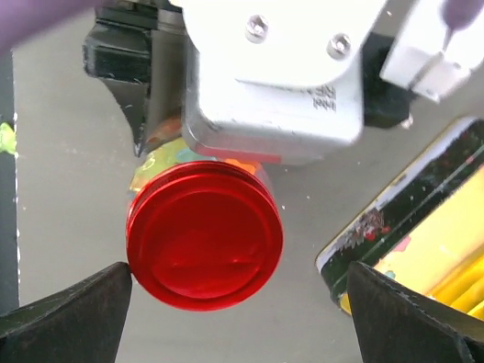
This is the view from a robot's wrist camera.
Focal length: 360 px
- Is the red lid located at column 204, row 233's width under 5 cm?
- no
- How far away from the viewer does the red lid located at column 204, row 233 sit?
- roughly 14.2 cm
